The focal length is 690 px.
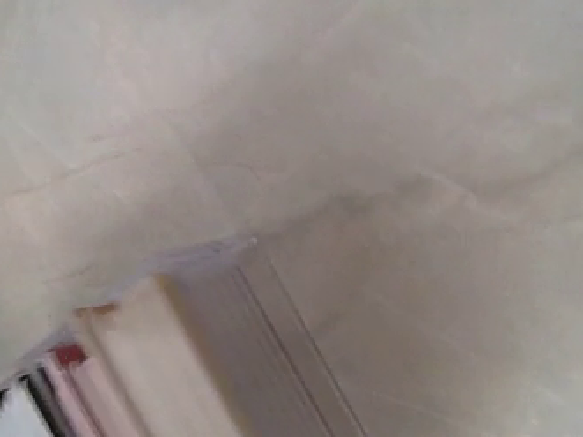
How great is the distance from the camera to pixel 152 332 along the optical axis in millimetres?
124

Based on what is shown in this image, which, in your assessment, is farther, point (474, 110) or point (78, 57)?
point (78, 57)

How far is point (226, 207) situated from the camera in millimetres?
195

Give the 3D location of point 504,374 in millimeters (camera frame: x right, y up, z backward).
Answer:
(52, -38, -167)

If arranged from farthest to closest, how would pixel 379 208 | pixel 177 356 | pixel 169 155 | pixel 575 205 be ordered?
pixel 169 155, pixel 379 208, pixel 575 205, pixel 177 356

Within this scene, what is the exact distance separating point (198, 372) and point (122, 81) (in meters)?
0.112

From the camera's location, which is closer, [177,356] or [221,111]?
[177,356]

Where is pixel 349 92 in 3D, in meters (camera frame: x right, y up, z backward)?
(0.014, 0.031, -0.173)

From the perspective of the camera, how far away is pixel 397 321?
178 millimetres

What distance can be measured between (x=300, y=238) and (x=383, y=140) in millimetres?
35

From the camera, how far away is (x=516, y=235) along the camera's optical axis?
16.0 centimetres

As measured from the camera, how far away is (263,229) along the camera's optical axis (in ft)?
0.628

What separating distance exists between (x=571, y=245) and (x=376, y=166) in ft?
0.160

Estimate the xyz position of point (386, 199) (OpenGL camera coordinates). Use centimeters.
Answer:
(2.3, 0.4, -17.3)

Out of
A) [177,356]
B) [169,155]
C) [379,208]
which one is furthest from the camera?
[169,155]

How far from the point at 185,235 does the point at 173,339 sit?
8.3 centimetres

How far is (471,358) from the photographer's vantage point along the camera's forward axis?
17.0cm

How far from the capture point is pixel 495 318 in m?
0.166

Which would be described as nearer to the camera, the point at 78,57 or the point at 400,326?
the point at 400,326

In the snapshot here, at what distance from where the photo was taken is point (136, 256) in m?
0.214

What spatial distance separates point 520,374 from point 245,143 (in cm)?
9.2

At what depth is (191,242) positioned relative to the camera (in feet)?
0.666

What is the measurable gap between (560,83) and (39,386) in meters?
0.133
